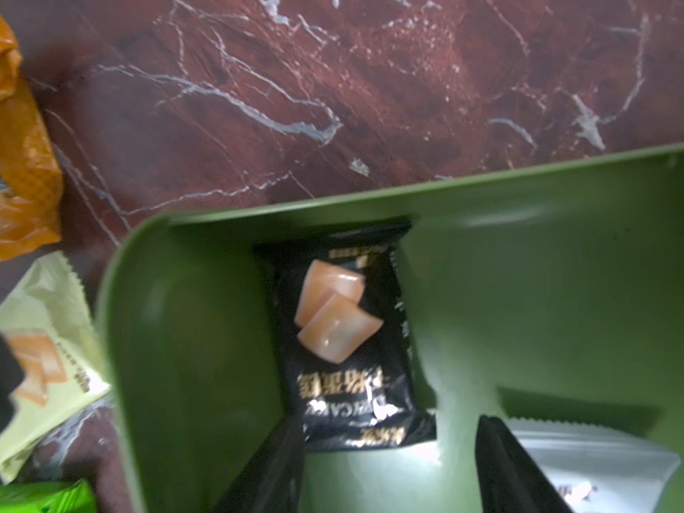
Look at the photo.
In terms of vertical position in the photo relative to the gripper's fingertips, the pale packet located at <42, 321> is further up.
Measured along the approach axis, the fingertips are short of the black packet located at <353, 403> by 1.7 centimeters.
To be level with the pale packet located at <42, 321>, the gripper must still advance 3.4 centimeters.
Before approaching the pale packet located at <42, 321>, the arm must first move 12.3 centimeters to the left and 0.8 centimeters up.
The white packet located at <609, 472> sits 7.1 centimeters from the gripper's fingertips.
